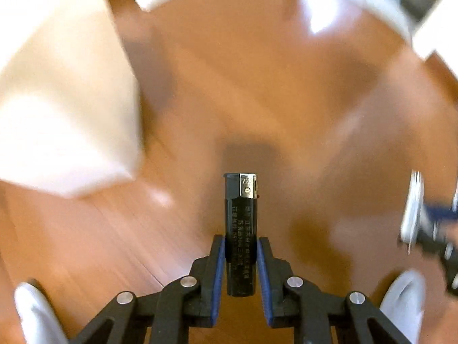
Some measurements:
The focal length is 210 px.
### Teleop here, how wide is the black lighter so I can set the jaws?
1.9 cm

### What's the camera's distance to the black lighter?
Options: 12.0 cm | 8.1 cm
12.0 cm

